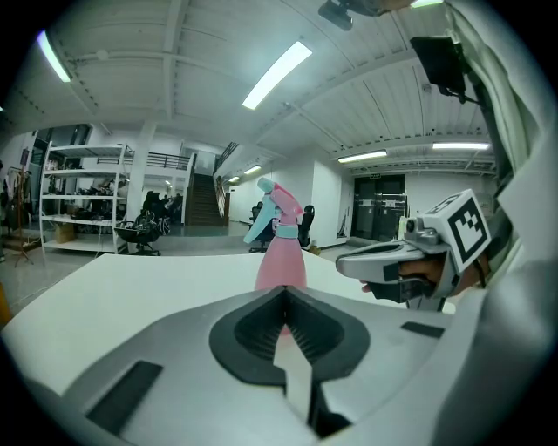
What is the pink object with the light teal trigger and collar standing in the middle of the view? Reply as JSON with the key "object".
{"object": "spray bottle"}
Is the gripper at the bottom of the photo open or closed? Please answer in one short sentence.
The gripper looks open.
At what distance from the camera does the bottle located at [281, 259] appear?
Estimated at 15.9 cm.
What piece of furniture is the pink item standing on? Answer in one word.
Table
Say the depth of the spot at [282, 255].
About 16.0 cm from the camera.
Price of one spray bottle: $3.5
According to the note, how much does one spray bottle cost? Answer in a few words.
$3.5 per bottle
